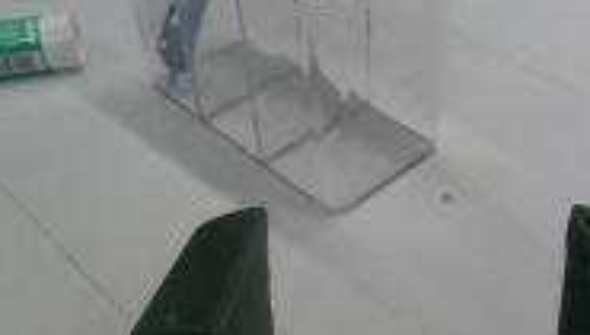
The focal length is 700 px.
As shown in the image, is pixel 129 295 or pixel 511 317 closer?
pixel 511 317

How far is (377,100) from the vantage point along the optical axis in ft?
0.779

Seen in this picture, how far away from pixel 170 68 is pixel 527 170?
15.3cm

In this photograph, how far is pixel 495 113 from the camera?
29.3 centimetres

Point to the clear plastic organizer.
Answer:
(272, 33)

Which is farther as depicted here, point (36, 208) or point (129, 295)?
point (36, 208)

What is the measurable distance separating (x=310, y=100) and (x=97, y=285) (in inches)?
3.75

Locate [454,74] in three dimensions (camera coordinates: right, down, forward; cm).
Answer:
(7.3, -4.2, 31.6)

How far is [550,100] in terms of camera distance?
0.977ft

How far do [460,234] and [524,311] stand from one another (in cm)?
3.8

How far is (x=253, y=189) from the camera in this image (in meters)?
0.269

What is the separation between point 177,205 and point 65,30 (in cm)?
11.8

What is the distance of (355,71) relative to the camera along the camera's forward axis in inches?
8.76

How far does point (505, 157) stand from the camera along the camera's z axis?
0.889 feet

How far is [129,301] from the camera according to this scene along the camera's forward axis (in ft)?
0.760

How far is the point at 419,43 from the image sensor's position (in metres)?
0.238

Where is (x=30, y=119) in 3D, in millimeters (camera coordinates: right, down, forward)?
(-115, -20, 316)

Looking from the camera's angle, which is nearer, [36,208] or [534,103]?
[36,208]
